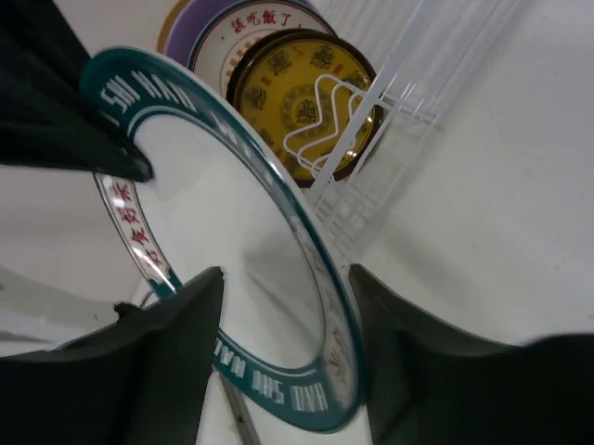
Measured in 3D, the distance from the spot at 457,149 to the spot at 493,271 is 11 centimeters.
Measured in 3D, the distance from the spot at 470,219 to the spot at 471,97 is 11 centimeters.
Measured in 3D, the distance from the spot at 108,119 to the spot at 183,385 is 12 centimeters.
